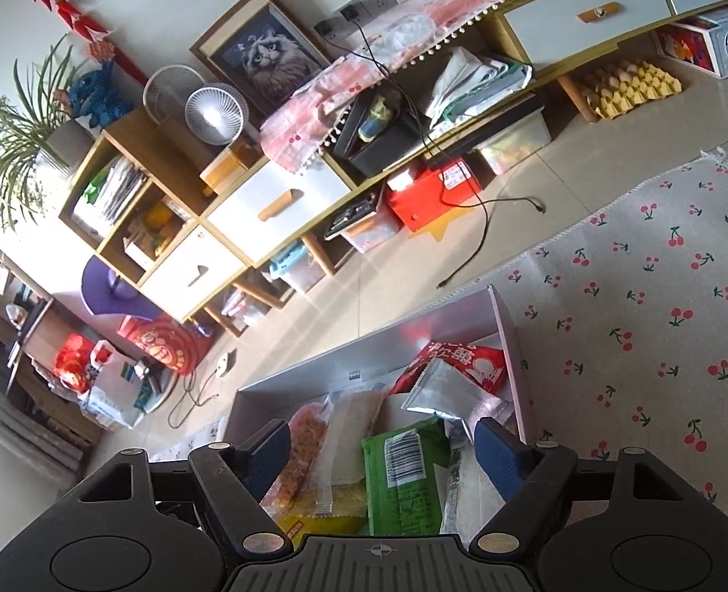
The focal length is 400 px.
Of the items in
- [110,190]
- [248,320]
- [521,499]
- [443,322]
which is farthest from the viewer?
[248,320]

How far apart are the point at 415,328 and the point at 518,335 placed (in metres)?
0.073

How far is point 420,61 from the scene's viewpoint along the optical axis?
0.872 metres

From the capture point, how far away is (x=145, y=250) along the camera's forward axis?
3.776 ft

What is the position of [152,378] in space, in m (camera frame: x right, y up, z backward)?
(-0.928, -0.342, -1.553)

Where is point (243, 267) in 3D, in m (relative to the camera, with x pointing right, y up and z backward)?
(-0.357, 0.087, -1.150)

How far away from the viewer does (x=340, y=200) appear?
1018mm

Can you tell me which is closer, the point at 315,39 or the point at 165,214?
the point at 315,39

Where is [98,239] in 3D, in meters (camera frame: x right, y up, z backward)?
(-0.867, 0.203, -1.098)

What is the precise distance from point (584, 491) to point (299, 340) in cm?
106.7

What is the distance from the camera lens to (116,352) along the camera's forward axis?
1576 millimetres

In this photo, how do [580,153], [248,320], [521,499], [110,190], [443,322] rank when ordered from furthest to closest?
1. [248,320]
2. [110,190]
3. [580,153]
4. [443,322]
5. [521,499]

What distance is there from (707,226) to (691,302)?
65 millimetres

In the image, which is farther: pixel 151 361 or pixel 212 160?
pixel 151 361

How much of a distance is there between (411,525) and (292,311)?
109.6 centimetres

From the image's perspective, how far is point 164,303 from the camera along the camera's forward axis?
1.235 meters

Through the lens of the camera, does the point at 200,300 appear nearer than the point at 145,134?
No

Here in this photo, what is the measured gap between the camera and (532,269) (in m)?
0.289

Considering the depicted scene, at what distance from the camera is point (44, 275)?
1.474 metres

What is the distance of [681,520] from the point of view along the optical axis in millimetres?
46

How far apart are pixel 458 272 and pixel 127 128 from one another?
97.3 centimetres

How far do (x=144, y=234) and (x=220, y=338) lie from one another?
1.671ft

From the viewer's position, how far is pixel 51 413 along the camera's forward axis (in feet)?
5.918
